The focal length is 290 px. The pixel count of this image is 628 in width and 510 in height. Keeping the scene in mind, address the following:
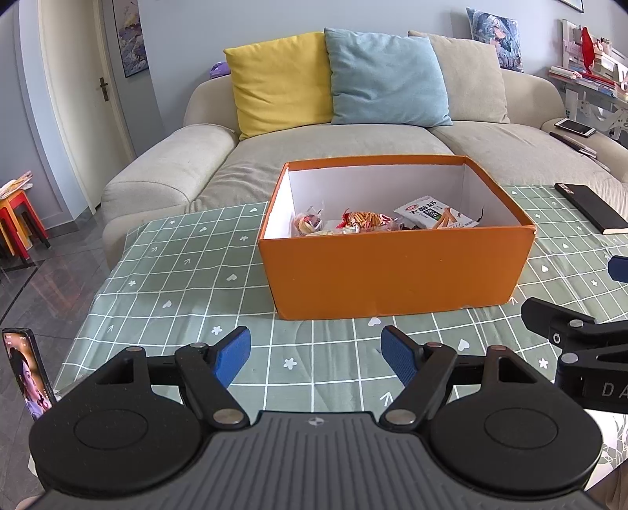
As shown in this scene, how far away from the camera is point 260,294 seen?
379 millimetres

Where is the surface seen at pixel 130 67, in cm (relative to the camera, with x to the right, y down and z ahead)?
(-161.7, -170.5, 174.0)

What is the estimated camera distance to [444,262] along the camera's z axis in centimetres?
27.0

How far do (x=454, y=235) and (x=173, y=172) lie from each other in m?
0.72

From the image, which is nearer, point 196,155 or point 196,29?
point 196,155

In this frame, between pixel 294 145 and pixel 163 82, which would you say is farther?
pixel 163 82

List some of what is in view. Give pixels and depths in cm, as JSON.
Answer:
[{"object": "orange box", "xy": [393, 271], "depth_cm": 28.1}]

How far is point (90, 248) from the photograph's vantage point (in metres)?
1.46

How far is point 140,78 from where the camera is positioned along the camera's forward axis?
183.0 centimetres

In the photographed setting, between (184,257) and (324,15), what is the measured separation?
1.27m

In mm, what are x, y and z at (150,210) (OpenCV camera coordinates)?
(-436, -139, 677)

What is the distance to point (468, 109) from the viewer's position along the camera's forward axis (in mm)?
934

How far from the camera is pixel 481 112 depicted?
3.066ft

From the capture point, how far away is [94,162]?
1.80 m

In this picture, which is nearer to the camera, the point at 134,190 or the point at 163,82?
the point at 134,190

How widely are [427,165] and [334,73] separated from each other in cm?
73.6

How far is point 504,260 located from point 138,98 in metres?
2.86

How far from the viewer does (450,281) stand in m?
0.29
